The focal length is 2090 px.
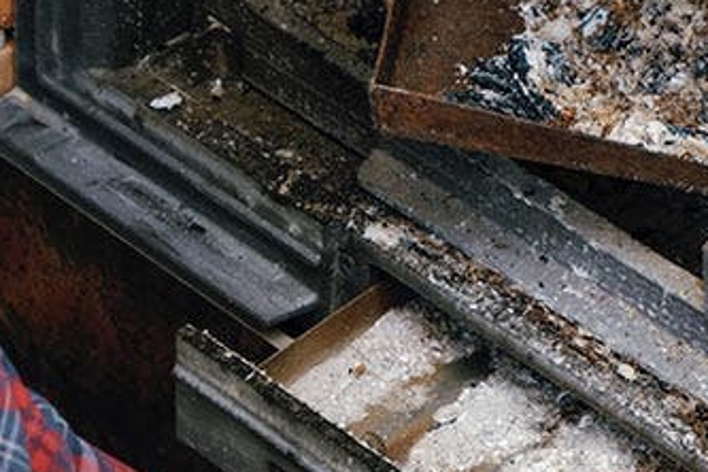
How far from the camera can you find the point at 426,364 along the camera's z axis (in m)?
2.23

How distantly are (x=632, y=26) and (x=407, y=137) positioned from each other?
333mm

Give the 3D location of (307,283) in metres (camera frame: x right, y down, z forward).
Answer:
(-0.05, 0.06, 2.44)

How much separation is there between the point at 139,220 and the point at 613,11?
62 cm

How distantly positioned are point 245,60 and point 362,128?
229 mm

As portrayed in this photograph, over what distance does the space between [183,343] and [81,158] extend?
62 cm

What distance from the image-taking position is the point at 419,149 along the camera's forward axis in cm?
231

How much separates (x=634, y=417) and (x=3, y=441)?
0.70 m

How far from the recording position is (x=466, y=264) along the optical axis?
2.23 m

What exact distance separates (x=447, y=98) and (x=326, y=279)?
30 cm

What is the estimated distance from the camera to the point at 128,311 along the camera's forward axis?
2685mm

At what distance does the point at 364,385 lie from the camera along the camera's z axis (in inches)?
86.0

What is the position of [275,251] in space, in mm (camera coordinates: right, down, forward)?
(-92, 19, 2460)

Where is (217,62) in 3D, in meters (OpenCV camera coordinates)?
(-0.17, -0.22, 2.66)

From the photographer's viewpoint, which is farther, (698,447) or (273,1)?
(273,1)

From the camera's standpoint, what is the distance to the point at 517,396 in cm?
221

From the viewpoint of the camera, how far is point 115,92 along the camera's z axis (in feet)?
8.60

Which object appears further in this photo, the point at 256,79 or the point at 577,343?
the point at 256,79

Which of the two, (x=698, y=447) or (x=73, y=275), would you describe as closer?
(x=698, y=447)

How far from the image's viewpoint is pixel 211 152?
8.33 feet

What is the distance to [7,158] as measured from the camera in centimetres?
267
